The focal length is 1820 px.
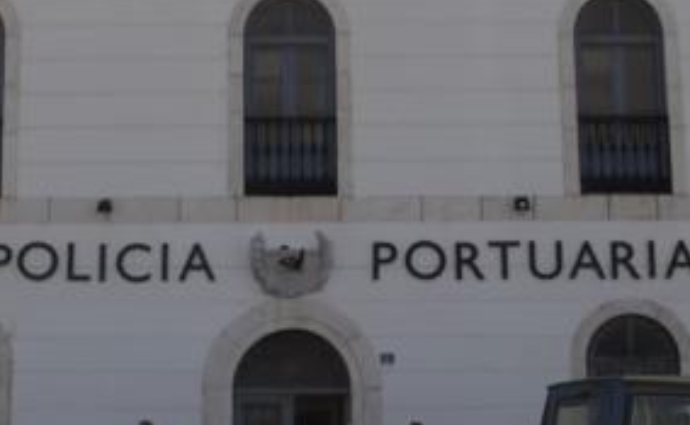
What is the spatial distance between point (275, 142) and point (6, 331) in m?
3.57

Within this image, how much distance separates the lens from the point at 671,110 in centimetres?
2014

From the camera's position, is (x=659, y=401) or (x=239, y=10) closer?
(x=659, y=401)

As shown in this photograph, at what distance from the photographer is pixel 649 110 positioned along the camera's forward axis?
66.6ft

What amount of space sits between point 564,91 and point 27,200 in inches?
236

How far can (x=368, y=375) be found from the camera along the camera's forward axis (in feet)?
63.6

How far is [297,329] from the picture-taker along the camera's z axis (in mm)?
19501

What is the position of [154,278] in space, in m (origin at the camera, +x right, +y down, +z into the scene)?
(-2.04, 0.70, 19.49)

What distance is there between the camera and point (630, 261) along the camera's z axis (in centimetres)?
1971

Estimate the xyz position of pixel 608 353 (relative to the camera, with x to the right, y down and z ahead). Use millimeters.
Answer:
(2830, 1513, 19702)

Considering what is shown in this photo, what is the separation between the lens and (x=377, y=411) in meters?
19.3

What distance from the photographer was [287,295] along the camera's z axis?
19.5m

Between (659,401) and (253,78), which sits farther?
(253,78)

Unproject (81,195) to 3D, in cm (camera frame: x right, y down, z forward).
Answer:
(-286, -18, 1972)

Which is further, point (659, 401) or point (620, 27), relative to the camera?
point (620, 27)

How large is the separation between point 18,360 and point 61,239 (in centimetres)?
138

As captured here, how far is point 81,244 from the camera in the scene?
19571 millimetres

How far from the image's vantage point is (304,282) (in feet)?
64.0

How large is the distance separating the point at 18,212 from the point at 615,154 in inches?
259

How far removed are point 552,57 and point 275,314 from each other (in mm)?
4204

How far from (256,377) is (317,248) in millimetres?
1549
